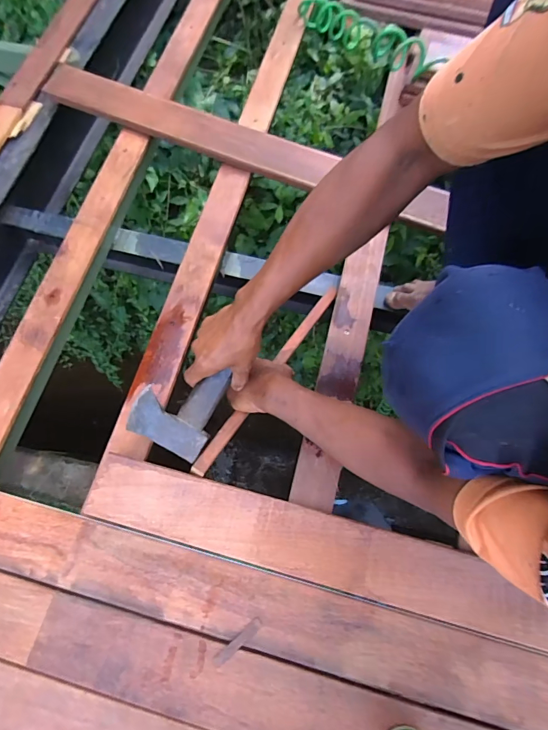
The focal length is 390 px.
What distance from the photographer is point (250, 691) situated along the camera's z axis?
0.462 metres

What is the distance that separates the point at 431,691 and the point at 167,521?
1.285 ft

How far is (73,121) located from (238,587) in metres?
1.138

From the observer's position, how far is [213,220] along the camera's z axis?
2.481 feet

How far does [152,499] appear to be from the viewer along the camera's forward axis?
543 mm

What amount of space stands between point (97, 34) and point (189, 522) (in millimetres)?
1180

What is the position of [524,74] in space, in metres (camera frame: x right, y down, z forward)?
(0.169, -0.195, 0.274)

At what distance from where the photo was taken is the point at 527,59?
0.269 m

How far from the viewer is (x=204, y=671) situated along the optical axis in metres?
0.469

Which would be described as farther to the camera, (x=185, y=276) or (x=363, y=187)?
(x=185, y=276)

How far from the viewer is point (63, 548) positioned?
1.710 ft

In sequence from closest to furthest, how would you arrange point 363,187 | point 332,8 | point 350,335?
point 363,187 < point 350,335 < point 332,8

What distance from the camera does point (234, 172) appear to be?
795 mm

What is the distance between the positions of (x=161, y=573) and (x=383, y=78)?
137.0 cm

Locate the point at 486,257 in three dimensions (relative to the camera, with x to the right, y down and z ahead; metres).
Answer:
(0.304, -0.153, 0.573)

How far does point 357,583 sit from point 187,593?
225 mm

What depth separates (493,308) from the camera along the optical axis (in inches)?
9.01

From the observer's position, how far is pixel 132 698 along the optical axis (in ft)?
1.501

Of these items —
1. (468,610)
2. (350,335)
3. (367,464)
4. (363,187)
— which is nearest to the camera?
(363,187)

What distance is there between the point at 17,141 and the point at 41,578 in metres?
0.857

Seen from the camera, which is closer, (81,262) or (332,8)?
(81,262)

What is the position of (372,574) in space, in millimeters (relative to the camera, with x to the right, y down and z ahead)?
(130, 279, 508)

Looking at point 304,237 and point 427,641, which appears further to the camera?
point 427,641
